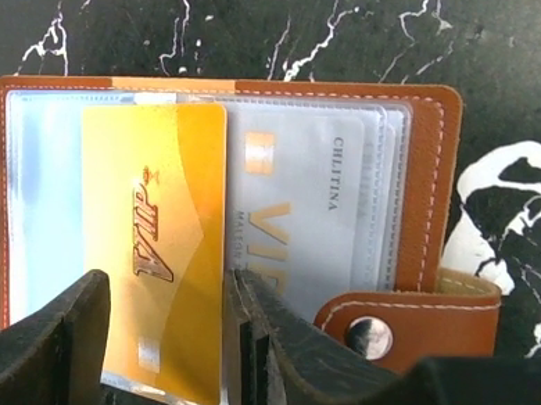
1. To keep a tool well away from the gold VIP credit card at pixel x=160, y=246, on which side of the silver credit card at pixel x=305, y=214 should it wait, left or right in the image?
right
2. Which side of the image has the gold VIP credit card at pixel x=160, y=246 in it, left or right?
left
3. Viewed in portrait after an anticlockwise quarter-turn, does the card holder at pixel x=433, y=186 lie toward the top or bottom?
top
